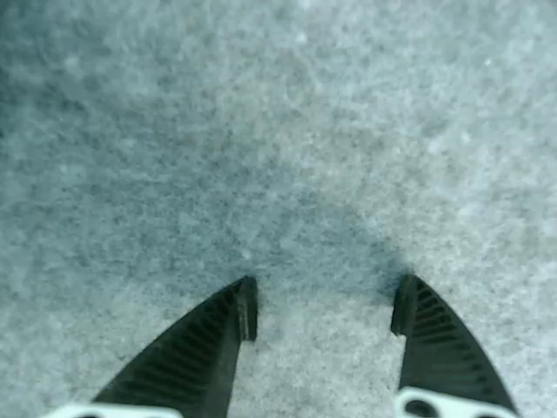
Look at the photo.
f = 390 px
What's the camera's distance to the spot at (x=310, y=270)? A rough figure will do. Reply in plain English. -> 11 cm from the camera.
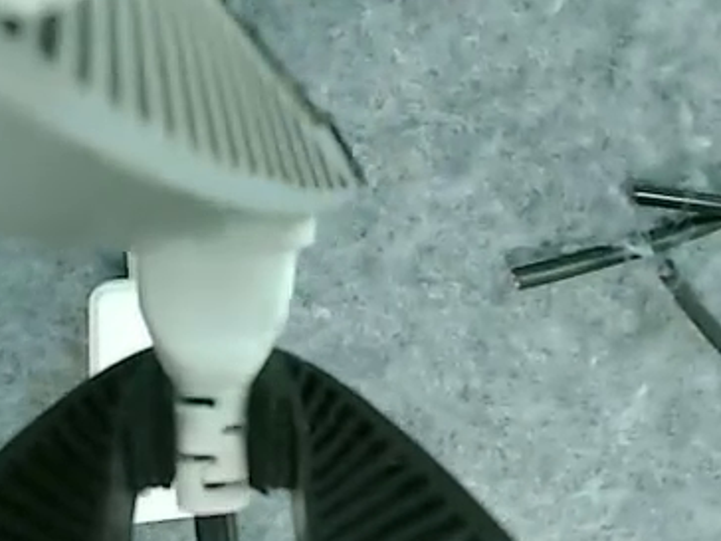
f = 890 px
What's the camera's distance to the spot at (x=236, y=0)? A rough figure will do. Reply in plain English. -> 19 cm from the camera.
